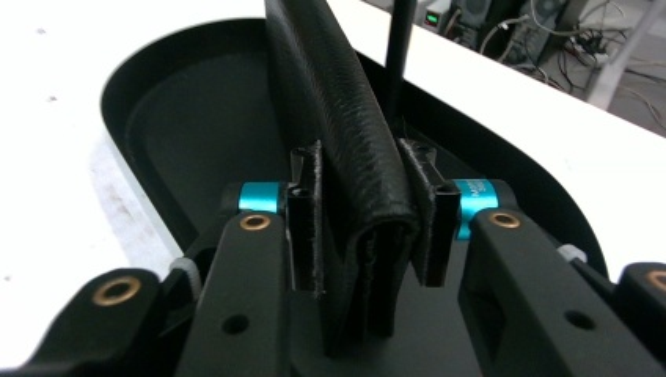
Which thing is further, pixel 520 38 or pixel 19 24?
pixel 520 38

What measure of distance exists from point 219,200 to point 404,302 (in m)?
0.11

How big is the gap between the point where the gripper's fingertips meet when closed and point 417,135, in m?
0.12

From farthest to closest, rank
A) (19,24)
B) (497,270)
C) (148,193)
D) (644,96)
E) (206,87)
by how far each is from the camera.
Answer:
(644,96) > (19,24) > (206,87) > (148,193) > (497,270)

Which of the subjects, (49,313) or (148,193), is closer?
(49,313)

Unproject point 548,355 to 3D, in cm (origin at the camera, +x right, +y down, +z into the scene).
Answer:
(3.1, 2.4, 4.9)

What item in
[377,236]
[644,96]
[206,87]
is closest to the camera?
[377,236]

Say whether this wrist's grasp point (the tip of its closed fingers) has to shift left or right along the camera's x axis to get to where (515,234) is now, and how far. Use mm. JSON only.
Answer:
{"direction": "right", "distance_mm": 29}

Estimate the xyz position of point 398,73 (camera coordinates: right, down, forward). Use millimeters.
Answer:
(37, -65, 191)

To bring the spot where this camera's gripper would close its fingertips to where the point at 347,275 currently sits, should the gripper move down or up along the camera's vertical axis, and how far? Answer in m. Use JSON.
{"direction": "down", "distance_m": 0.017}

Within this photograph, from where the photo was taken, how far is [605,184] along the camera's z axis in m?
0.20

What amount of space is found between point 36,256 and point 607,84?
169.7 centimetres

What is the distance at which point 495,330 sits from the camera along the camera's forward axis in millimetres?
71

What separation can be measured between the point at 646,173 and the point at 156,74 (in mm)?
330

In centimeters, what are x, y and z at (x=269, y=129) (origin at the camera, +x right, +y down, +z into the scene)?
(-4.2, -3.8, 22.3)

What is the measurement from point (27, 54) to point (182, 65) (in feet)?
0.47

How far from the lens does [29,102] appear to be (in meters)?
0.24

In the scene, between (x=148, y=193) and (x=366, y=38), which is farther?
(x=366, y=38)

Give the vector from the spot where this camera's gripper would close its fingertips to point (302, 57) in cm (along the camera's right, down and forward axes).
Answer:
(-2.3, -6.6, 4.1)

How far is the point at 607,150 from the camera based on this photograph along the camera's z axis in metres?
0.23

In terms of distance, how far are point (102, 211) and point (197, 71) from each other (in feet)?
0.43

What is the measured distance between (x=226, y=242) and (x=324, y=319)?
8.0 centimetres

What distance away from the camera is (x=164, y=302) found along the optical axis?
5.9 centimetres

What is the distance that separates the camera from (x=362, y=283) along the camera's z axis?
0.10m

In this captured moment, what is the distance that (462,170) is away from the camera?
0.643 feet

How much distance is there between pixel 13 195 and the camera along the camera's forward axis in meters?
0.19

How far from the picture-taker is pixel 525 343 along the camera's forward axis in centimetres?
5.5
